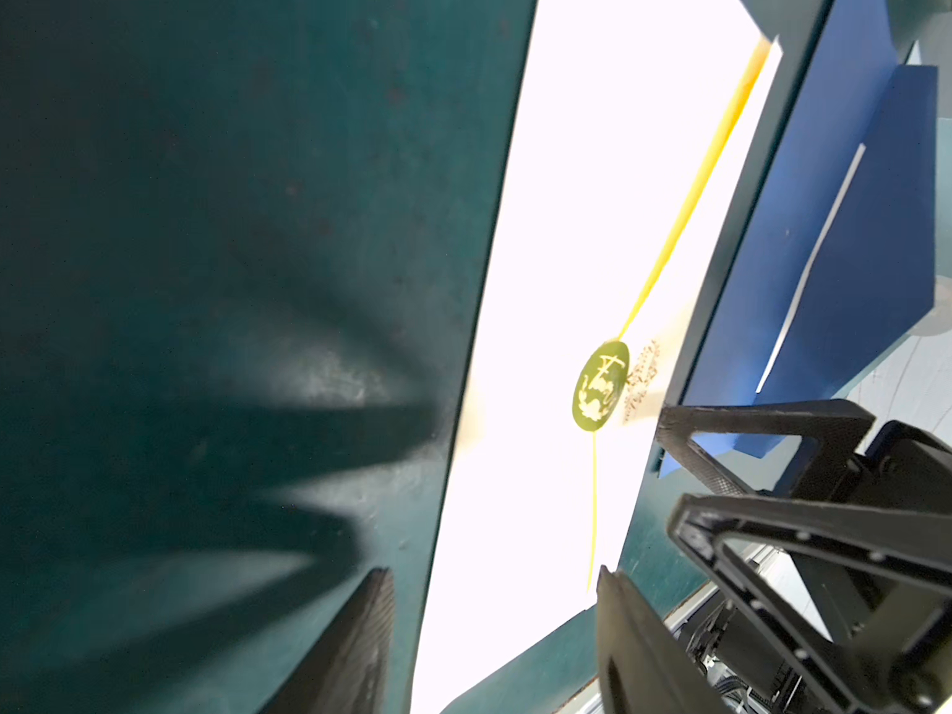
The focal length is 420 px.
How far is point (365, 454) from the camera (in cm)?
8.9
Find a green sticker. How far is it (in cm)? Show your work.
Position in the image: (602, 377)
Edges: (584, 429), (616, 340)
Span in pixels = sqrt((616 - 584)^2 + (429 - 340)^2) = 95 px
True span: about 3.1 cm
Depth = focal length * true span / span in pixels = 420 * 3.1 / 95 = 13.7 cm
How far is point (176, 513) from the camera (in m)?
0.069
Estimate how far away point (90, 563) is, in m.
0.063
